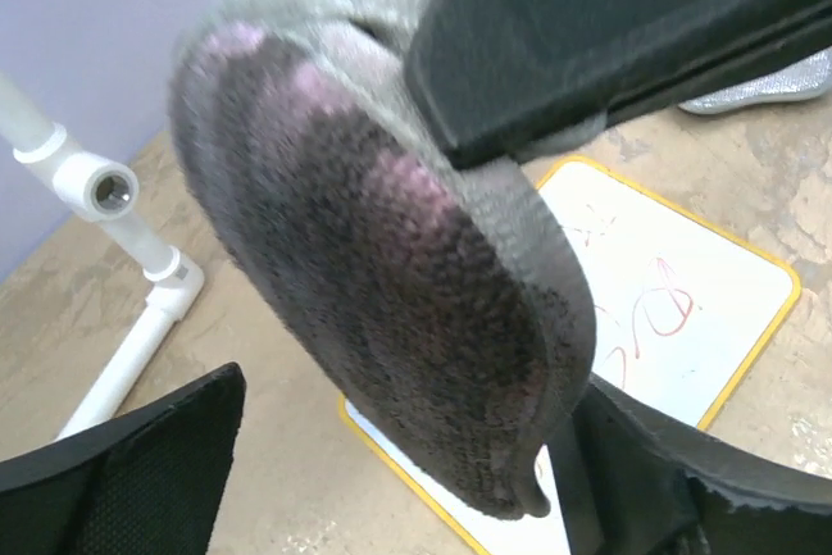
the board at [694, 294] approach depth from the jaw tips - 0.181 meters
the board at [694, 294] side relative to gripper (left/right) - Right
